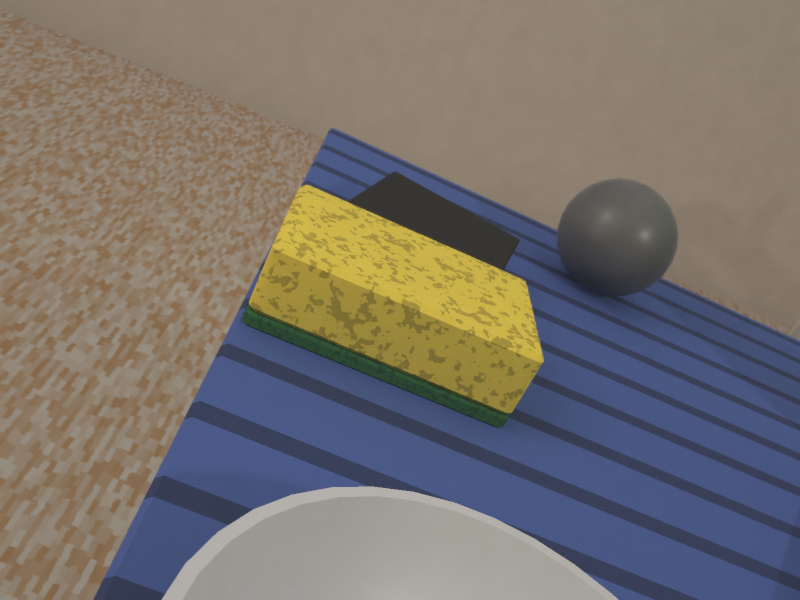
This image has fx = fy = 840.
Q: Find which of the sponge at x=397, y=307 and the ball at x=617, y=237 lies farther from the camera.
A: The ball.
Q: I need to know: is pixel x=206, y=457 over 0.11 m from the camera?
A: Yes.
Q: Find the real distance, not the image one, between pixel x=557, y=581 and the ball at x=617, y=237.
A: 0.278 m.
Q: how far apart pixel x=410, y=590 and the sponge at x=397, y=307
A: 0.114 m.
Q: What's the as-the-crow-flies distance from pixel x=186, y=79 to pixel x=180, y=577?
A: 2.690 m.
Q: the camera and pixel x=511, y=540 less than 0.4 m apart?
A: Yes.
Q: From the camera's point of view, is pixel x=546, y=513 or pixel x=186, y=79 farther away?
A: Pixel x=186, y=79.
